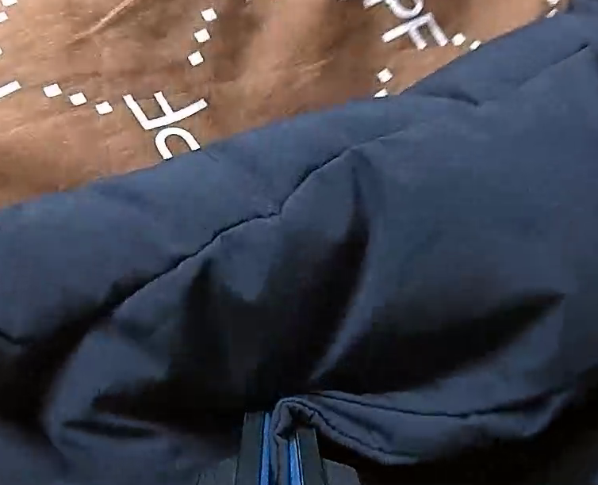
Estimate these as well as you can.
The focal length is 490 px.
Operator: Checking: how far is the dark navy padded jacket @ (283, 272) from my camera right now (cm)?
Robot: roughly 9.2 cm
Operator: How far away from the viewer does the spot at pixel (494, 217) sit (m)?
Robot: roughly 0.095 m
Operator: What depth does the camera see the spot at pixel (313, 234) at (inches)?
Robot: roughly 3.7 in
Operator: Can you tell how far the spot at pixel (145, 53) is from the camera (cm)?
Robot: roughly 13.6 cm
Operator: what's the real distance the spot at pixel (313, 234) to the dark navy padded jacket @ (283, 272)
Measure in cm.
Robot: roughly 0.9 cm
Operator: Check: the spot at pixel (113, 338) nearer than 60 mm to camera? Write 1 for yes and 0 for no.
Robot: 0
